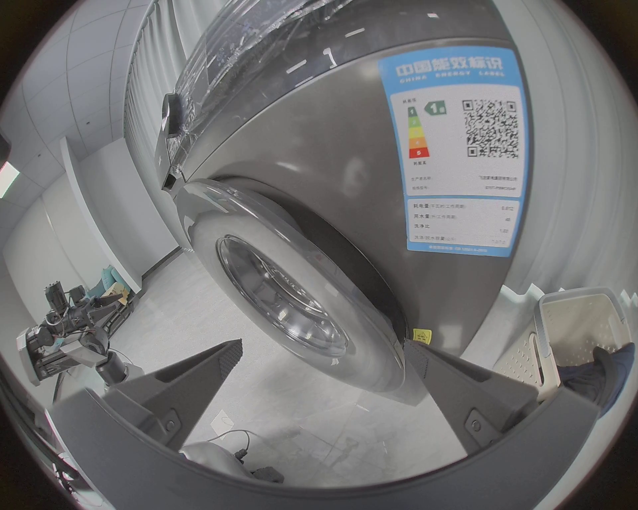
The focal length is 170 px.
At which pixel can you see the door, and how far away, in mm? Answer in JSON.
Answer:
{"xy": [286, 292], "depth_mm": 482}

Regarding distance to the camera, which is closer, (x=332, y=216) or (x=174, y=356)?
(x=332, y=216)

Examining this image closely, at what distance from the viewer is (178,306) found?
131.1cm

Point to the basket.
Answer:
(585, 319)

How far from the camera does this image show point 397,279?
0.426 ft

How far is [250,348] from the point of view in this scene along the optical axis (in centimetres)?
78.0

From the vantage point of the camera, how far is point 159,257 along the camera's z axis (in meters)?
2.438

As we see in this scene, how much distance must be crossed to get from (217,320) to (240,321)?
21.4 centimetres

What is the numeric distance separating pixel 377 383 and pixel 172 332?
1.552 metres

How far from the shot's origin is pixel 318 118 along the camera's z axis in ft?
0.274

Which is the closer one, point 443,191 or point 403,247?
point 443,191

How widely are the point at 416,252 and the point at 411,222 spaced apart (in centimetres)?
2.2

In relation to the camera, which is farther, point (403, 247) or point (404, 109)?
point (403, 247)

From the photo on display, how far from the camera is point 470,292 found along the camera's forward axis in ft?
0.323

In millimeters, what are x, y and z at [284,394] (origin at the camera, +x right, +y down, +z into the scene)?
(-134, 543, 555)

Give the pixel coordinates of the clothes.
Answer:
[590,379]

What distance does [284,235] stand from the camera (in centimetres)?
10.7

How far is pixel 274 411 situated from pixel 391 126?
31.91 inches

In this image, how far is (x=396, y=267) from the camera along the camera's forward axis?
123 millimetres

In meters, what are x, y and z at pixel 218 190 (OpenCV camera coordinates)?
(-0.081, -0.052, 0.122)
